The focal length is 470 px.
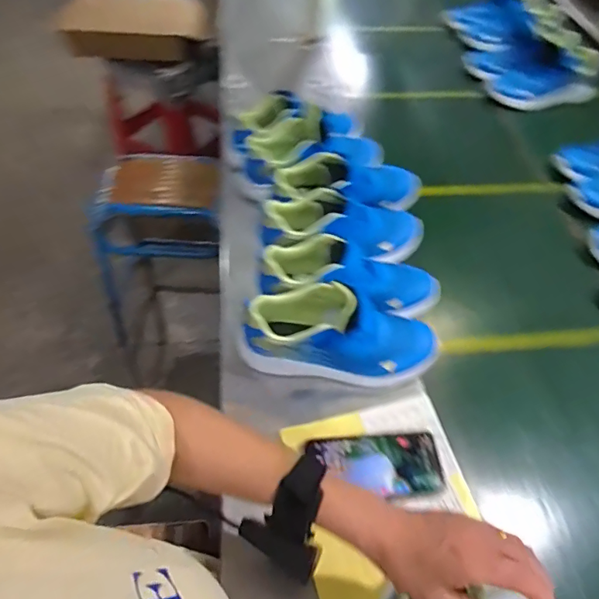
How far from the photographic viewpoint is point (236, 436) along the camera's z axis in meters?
0.394

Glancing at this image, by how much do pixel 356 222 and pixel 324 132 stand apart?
0.605 feet

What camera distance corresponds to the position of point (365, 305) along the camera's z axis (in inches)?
23.90

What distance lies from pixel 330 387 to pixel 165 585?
38.3 cm

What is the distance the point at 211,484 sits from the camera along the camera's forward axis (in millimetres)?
384

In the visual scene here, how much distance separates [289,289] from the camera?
0.621 meters

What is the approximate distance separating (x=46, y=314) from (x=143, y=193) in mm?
649

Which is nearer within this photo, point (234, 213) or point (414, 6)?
point (234, 213)

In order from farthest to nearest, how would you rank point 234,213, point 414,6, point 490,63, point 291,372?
point 414,6 > point 490,63 > point 234,213 > point 291,372

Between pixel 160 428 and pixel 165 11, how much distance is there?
5.275 ft

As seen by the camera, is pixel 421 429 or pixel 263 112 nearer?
pixel 421 429

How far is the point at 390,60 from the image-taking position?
1.389 m

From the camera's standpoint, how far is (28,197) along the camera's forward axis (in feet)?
7.133

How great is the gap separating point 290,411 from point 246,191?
38.8cm

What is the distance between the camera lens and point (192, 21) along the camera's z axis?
1568mm

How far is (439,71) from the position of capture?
1352mm

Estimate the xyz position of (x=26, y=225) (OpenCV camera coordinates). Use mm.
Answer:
(-1193, -324, 2073)

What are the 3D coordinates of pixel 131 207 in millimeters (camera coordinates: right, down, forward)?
(-399, -218, 1122)

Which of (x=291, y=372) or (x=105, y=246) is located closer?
(x=291, y=372)

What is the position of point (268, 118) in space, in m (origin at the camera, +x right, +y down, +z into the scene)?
(-0.056, -0.327, 0.850)

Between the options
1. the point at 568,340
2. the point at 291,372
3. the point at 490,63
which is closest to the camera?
the point at 291,372

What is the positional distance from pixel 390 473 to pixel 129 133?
69.76 inches

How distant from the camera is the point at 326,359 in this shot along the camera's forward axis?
598 mm
